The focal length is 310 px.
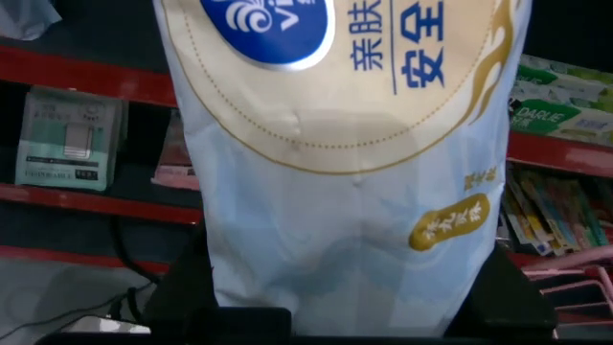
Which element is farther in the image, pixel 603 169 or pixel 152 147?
pixel 152 147

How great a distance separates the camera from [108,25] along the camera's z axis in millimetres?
382

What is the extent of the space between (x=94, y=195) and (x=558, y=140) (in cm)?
85.8

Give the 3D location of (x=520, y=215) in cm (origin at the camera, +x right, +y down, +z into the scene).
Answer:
(57.1, 11.1, 81.3)

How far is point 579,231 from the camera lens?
2.707ft

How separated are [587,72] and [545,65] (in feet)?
0.212

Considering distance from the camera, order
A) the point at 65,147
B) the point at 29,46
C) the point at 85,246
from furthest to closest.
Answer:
the point at 85,246 > the point at 65,147 > the point at 29,46

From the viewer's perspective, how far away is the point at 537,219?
2.666 ft

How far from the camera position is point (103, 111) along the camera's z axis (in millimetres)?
693

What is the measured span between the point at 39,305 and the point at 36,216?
29.5 centimetres

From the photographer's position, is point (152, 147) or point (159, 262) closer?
point (152, 147)

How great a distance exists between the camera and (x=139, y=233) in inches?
41.67

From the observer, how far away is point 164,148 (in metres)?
0.743

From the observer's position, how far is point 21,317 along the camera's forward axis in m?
1.008

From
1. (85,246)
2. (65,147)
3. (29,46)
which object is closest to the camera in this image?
(29,46)

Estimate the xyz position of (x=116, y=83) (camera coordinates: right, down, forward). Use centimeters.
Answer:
(-22.1, -10.5, 36.7)

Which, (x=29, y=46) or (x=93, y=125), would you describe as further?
(x=93, y=125)

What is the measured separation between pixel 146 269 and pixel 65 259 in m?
0.268

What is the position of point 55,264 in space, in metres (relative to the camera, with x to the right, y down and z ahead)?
(-0.868, 0.322, 1.088)

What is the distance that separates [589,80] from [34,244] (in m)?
1.440

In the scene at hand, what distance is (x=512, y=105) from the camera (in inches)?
14.43

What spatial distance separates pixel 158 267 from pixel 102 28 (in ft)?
2.814

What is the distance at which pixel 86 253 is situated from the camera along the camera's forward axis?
39.98 inches
